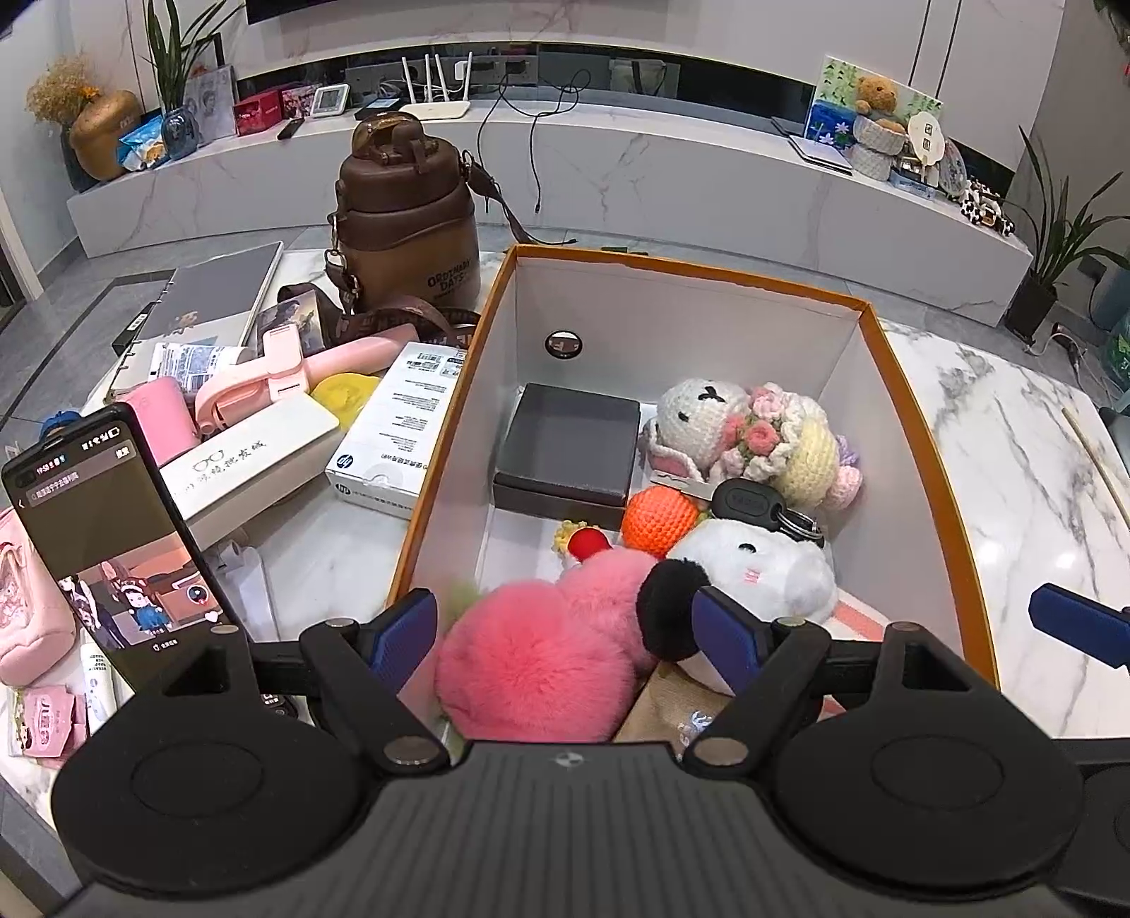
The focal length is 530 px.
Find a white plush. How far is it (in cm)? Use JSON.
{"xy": [756, 565], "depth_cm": 19.2}
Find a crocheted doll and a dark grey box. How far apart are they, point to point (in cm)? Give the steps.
Crocheted doll: at (749, 438), depth ≈ 25.2 cm
Dark grey box: at (573, 449), depth ≈ 28.7 cm
Offset in the image plane ≈ 8.8 cm
Depth offset = 28.7 − 25.2 = 3.5 cm
Straight-line distance = √(offset in the image plane² + depth offset²) = √(8.8² + 3.5²) = 9.5 cm
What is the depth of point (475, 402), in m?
0.231
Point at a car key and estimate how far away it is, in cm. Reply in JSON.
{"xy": [749, 500], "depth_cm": 25.0}
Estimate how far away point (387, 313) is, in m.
0.346
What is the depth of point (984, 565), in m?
0.291
